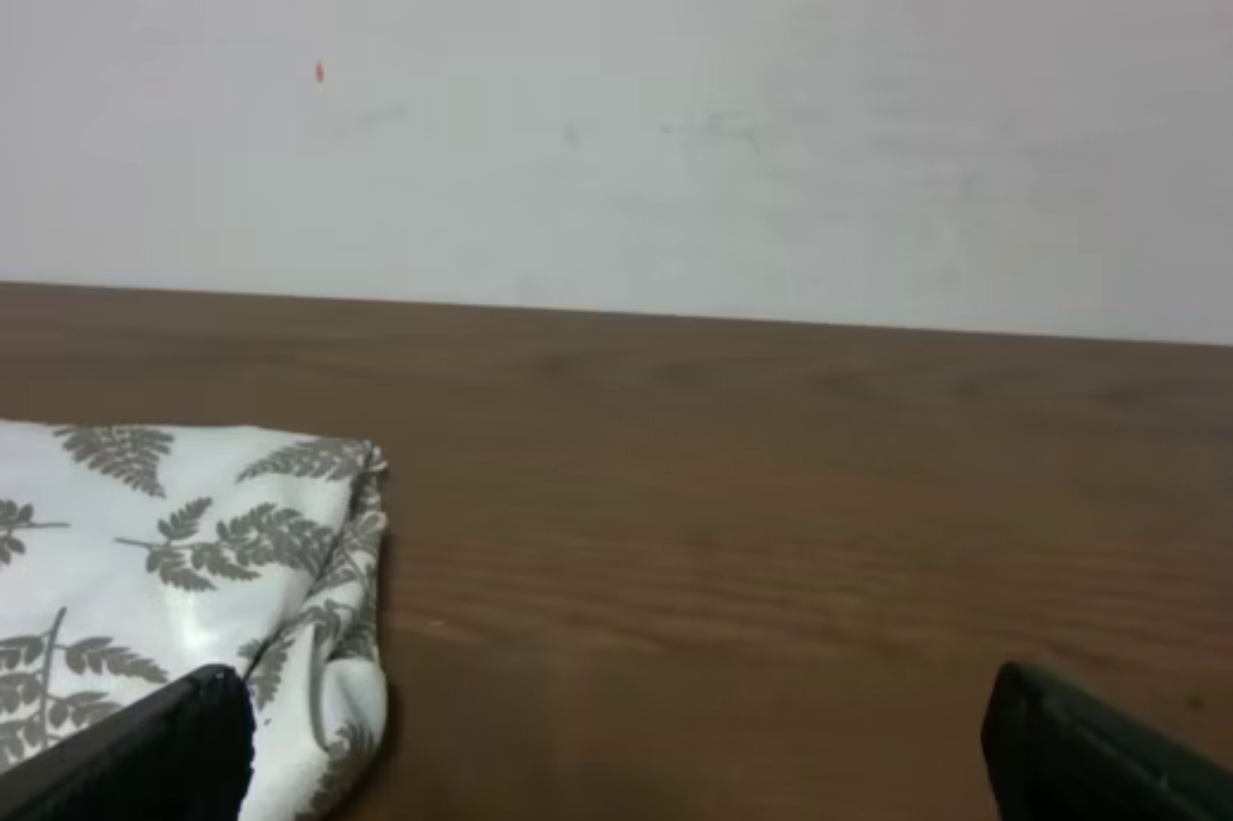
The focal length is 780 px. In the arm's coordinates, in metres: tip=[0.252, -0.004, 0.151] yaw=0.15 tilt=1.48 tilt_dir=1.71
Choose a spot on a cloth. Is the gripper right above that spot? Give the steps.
Cloth: pixel (79, 560)
Spot straight below the gripper: below the image
Error right in the image ≈ -0.176 m
Error up in the image ≈ 0.141 m
Image right, in the arm's axes = (cos(yaw), sin(yaw)) = (cos(0.15), sin(0.15)) = (0.989, 0.149)
Image up, in the arm's axes = (-sin(yaw), cos(yaw)) = (-0.149, 0.989)
Move = error right × image right + error up × image up = -0.176 × (0.989, 0.149) + 0.141 × (-0.149, 0.989) = (-0.195, 0.113) m
Goal = tip + move = (0.252, -0.004) + (-0.195, 0.113) = (0.057, 0.109) m
Distance to move = √((-0.195)² + 0.113²) = 0.225 m
Lined up (within 0.02 m)? 0.225 ≥ 0.02, so no
